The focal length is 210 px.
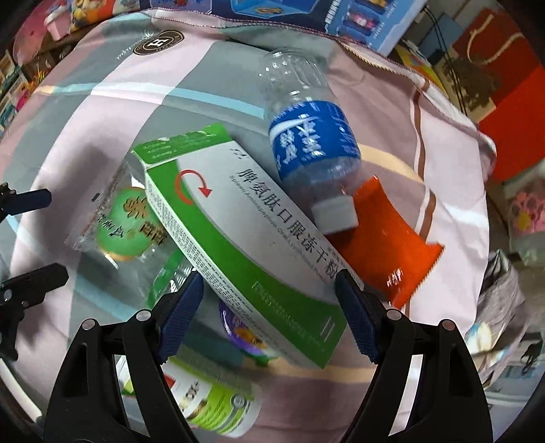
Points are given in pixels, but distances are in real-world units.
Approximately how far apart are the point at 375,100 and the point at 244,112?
0.162 metres

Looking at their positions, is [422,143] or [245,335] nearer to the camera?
[245,335]

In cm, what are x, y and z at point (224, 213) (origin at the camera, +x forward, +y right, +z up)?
(10.6, -2.3, 0.3)

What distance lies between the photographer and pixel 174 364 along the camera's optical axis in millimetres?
86

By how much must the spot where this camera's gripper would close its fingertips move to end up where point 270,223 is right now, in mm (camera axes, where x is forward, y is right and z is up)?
(-14, -1, 34)

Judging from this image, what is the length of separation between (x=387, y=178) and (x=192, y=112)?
0.642 ft

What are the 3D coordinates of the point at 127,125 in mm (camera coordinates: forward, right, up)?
(157, -140, 93)

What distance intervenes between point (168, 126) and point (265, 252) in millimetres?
149

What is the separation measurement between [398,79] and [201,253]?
30.5 cm

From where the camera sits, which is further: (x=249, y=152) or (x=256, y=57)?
(x=256, y=57)

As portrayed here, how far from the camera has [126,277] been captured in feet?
0.423

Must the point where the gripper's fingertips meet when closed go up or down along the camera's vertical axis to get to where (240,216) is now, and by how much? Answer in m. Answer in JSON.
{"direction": "up", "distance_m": 0.038}

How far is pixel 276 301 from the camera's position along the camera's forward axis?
97 millimetres

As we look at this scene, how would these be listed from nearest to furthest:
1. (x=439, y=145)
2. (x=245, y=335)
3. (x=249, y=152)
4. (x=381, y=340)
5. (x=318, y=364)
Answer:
1. (x=381, y=340)
2. (x=318, y=364)
3. (x=245, y=335)
4. (x=249, y=152)
5. (x=439, y=145)

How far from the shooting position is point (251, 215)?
11.2cm

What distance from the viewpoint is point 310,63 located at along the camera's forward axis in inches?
5.35

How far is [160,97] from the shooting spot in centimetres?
17.1

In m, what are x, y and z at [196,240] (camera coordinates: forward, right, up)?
(0.094, -0.034, -0.010)

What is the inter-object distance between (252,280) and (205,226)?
34mm

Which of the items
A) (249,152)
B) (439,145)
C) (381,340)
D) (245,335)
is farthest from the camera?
(439,145)

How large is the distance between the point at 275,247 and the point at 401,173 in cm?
15.1

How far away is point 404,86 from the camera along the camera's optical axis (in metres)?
0.199

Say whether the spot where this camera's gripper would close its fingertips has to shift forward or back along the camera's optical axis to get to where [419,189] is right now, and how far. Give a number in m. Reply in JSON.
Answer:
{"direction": "forward", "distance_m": 0.037}

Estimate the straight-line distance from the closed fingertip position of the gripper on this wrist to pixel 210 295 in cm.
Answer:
4.8

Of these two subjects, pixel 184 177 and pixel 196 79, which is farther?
pixel 196 79

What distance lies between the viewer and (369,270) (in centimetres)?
13.0

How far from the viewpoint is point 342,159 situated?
12.3cm
